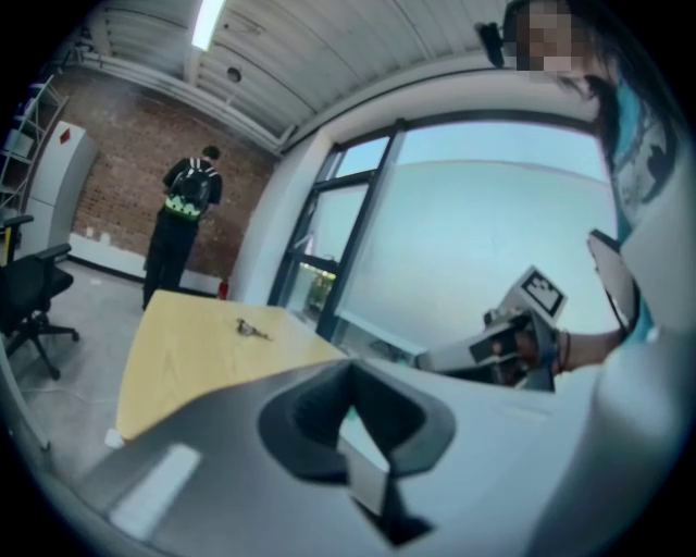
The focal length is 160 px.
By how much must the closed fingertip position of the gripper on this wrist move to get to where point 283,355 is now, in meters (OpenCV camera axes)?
(-0.209, 0.187, 0.340)

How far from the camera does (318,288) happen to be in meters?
1.622

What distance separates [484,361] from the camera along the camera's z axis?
12.1 centimetres

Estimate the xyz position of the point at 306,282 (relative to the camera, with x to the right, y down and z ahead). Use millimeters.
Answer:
(-479, 68, 1769)

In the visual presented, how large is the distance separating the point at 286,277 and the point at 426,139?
1968mm

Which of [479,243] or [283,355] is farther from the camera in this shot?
[479,243]

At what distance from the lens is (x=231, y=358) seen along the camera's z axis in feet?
1.086

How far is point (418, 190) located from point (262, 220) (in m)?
1.777

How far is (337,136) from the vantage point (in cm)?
168.9

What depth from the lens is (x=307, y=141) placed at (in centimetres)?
177.8

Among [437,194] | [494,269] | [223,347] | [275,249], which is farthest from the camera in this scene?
[275,249]

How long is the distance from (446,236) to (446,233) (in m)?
0.021

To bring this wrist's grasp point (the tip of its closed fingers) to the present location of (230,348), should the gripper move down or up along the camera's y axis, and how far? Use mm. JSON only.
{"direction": "down", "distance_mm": 144}

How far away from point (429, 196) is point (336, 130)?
4.993ft

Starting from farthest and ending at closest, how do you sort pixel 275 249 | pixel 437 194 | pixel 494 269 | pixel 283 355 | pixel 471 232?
pixel 275 249, pixel 437 194, pixel 471 232, pixel 494 269, pixel 283 355

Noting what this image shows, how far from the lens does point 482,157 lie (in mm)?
761

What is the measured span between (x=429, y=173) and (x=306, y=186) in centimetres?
134.5

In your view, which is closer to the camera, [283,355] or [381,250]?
[283,355]

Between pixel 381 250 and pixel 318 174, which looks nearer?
pixel 381 250

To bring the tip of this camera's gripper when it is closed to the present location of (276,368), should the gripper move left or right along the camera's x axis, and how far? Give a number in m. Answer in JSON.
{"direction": "left", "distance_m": 0.199}

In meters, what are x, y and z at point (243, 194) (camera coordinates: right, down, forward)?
(-1.694, -1.308, 2.178)

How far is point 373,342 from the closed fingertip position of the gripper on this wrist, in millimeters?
1020

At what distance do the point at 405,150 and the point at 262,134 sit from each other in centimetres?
204.9

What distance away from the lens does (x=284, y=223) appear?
168.1cm

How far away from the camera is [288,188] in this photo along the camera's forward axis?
1.604 m

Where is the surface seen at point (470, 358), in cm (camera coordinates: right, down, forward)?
(11.8, 8.1, 12.9)

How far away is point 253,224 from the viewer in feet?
7.006
